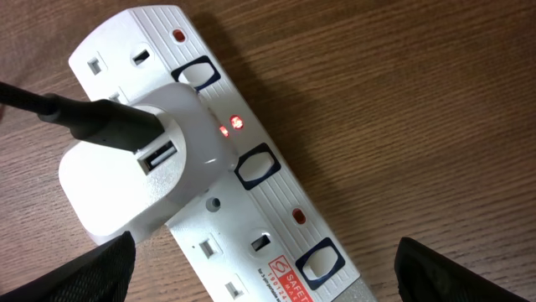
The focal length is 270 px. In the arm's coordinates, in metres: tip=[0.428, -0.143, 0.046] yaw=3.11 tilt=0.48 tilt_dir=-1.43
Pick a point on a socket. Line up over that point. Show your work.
Socket: at (285, 226)
Going straight down, the gripper lands at: (271, 229)
Offset right in the picture: about 0.006 m
Offset up in the picture: about 0.001 m
Picture right, in the arm's axes = (cos(yaw), sin(yaw)) = (cos(3.11), sin(3.11)) = (-1.000, 0.032)
Picture up, in the arm's axes = (-sin(yaw), cos(yaw)) = (-0.032, -1.000)
Move = offset right * picture right + offset up * picture up = 0.006 * (-1.000, 0.032) + 0.001 * (-0.032, -1.000) = (-0.006, -0.001) m
Goal = tip + move = (0.428, -0.143) + (-0.006, -0.001) = (0.422, -0.144) m
Length of the move = sqrt((-0.006)^2 + (-0.001)^2) = 0.006 m
Lined up before the move (within 0.02 m)? 0.006 < 0.02, so yes
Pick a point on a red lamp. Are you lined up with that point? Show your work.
Red lamp: at (237, 123)
Going straight down, the gripper lands at: (271, 229)
Offset right in the picture: about -0.018 m
Offset up in the picture: about 0.049 m
Picture right, in the arm's axes = (cos(yaw), sin(yaw)) = (cos(3.11), sin(3.11)) = (-1.000, 0.032)
Picture up, in the arm's axes = (-sin(yaw), cos(yaw)) = (-0.032, -1.000)
Move = offset right * picture right + offset up * picture up = -0.018 * (-1.000, 0.032) + 0.049 * (-0.032, -1.000) = (0.016, -0.050) m
Goal = tip + move = (0.428, -0.143) + (0.016, -0.050) = (0.444, -0.193) m
Length of the move = sqrt(0.016^2 + (-0.050)^2) = 0.052 m
Lined up (within 0.02 m)? 0.052 >= 0.02, so no
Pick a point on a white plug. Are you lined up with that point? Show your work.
White plug: at (126, 184)
Going straight down, the gripper lands at: (271, 229)
Offset right in the picture: about -0.053 m
Offset up in the picture: about 0.022 m
Picture right, in the arm's axes = (cos(yaw), sin(yaw)) = (cos(3.11), sin(3.11)) = (-1.000, 0.032)
Picture up, in the arm's axes = (-sin(yaw), cos(yaw)) = (-0.032, -1.000)
Move = offset right * picture right + offset up * picture up = -0.053 * (-1.000, 0.032) + 0.022 * (-0.032, -1.000) = (0.052, -0.024) m
Goal = tip + move = (0.428, -0.143) + (0.052, -0.024) = (0.480, -0.167) m
Length of the move = sqrt(0.052^2 + (-0.024)^2) = 0.057 m
Lined up (within 0.02 m)? 0.057 >= 0.02, so no
